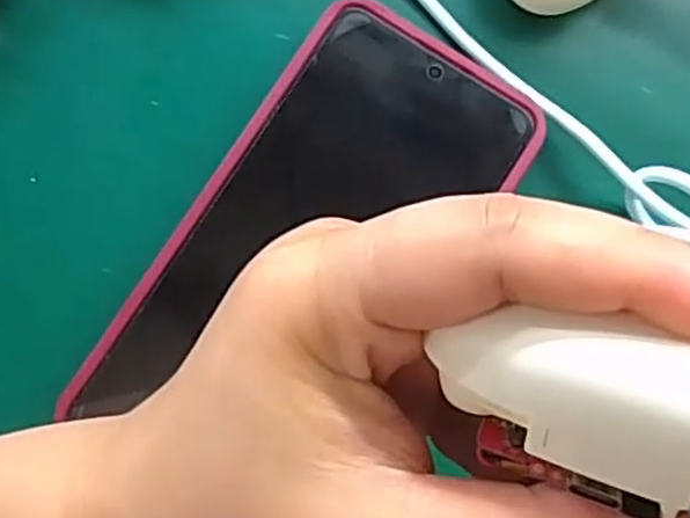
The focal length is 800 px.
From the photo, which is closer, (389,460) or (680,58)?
(389,460)

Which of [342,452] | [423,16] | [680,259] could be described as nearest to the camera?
[680,259]

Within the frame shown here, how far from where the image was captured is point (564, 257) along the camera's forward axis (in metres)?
0.126

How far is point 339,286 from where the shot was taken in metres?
0.136

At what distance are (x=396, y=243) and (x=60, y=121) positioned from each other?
169mm

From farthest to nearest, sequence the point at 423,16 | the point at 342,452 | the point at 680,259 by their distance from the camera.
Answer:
the point at 423,16 → the point at 342,452 → the point at 680,259

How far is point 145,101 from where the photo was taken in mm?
259

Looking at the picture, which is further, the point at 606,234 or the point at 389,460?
the point at 389,460

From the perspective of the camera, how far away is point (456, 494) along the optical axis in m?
0.147

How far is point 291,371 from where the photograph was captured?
0.142 metres

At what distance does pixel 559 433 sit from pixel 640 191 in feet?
0.454

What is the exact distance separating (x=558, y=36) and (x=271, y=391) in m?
0.184

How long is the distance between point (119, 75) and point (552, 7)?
144mm

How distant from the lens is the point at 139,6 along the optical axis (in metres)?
0.262

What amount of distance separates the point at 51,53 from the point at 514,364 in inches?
7.83

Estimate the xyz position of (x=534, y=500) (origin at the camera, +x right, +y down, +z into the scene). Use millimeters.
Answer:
(33, 42, 148)

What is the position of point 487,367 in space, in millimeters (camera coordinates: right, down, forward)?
(24, 18, 137)

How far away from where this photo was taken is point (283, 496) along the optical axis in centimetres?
14.3

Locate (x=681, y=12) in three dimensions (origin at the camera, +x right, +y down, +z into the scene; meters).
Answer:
(0.115, -0.084, 0.273)

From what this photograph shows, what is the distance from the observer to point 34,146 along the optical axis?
0.842ft

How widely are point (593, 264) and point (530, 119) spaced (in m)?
0.134

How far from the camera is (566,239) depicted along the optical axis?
127 mm
